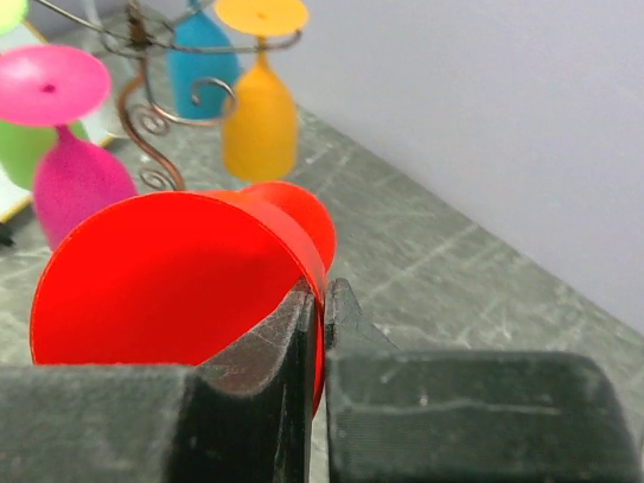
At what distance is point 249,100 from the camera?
0.435 meters

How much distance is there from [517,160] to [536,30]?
0.177m

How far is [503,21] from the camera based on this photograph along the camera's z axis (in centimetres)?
52.1

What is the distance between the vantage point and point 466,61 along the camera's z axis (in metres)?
0.580

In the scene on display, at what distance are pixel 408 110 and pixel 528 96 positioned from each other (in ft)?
0.602

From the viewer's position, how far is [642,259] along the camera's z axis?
0.589m

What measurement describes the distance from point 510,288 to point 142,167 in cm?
56.3

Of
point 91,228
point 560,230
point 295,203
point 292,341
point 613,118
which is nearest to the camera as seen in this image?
point 292,341

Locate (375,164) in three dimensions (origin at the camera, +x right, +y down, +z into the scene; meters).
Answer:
(0.090, -0.130, 0.778)

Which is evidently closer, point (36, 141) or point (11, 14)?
point (11, 14)

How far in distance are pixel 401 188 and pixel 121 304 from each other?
2.099ft

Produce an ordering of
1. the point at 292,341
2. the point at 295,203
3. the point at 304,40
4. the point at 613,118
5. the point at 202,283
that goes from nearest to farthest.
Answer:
the point at 292,341
the point at 202,283
the point at 295,203
the point at 613,118
the point at 304,40

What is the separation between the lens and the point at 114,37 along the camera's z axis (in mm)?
373

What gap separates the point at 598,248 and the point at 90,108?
627 millimetres

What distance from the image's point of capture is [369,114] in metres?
0.745

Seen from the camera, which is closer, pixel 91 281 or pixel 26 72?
pixel 91 281

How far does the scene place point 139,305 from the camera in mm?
164

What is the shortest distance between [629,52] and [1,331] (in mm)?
744

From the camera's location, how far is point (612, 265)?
62.6 cm

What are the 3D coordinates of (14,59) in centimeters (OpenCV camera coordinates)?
(-19.9, -11.8, 30.6)

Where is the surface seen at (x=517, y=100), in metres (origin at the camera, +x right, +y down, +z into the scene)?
(0.246, -0.177, 0.568)

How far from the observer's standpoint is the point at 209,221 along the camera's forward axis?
16.5 cm
